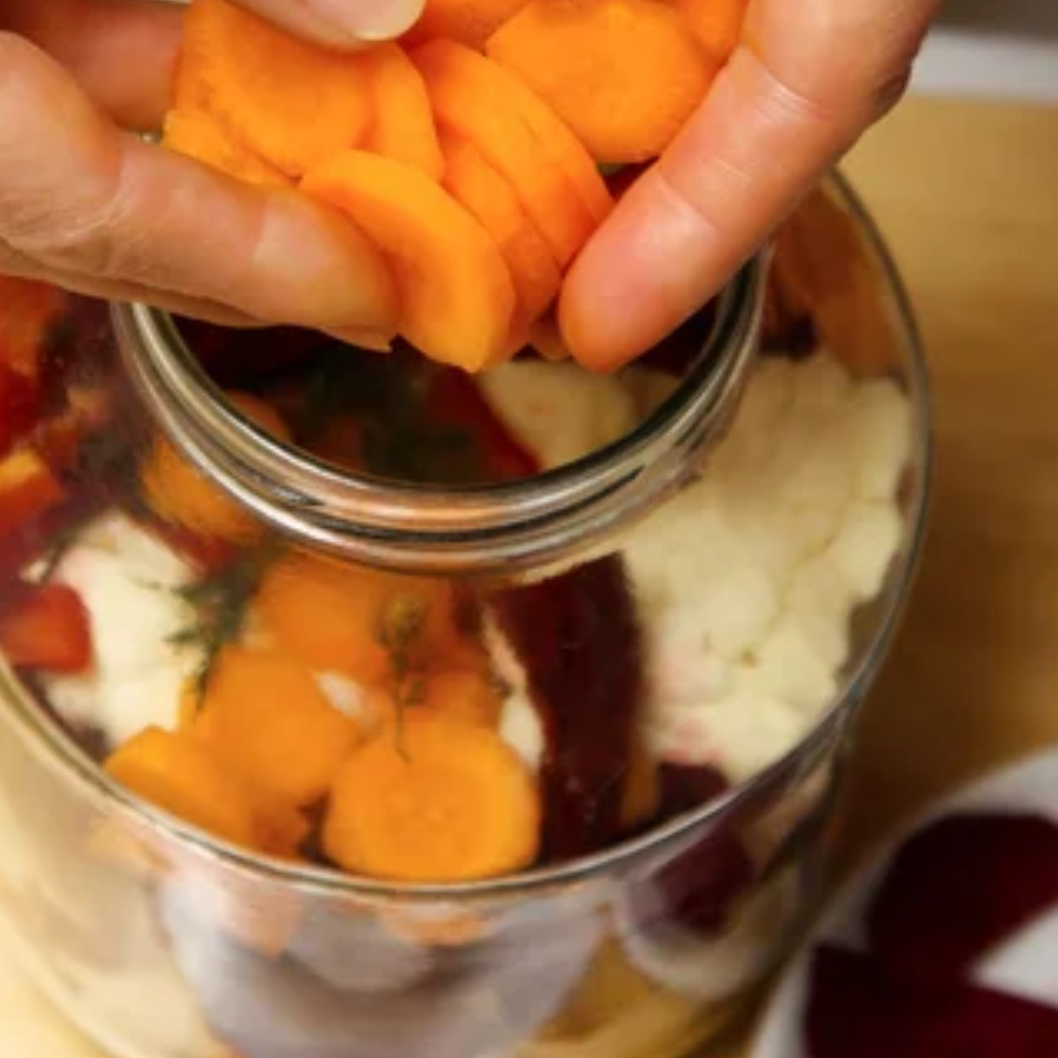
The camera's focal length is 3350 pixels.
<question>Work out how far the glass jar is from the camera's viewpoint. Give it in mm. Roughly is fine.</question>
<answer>517mm</answer>
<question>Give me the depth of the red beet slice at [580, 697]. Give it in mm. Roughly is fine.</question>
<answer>500mm</answer>
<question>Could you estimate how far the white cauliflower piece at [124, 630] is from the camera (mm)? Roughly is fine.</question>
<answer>506mm</answer>
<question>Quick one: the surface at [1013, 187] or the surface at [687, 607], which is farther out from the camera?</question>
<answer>the surface at [1013, 187]</answer>
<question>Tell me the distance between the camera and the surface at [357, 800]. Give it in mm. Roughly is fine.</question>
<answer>495mm</answer>
